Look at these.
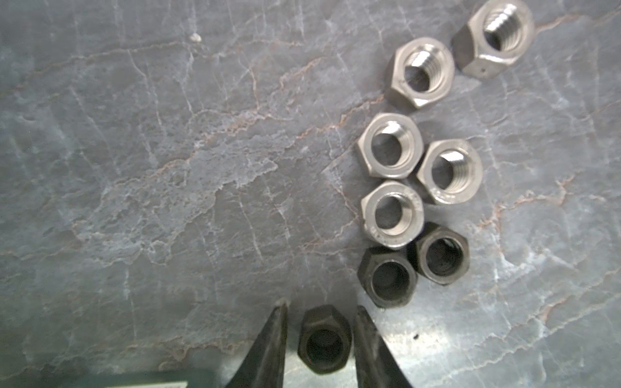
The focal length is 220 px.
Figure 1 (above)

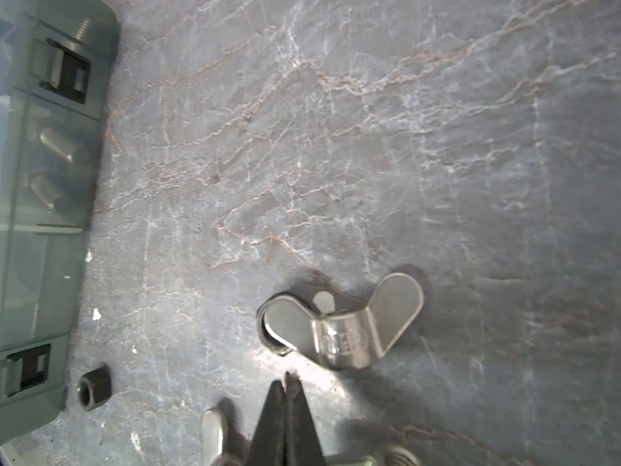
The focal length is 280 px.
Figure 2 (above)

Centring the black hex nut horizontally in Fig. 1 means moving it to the left.
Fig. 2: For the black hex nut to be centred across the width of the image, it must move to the right.
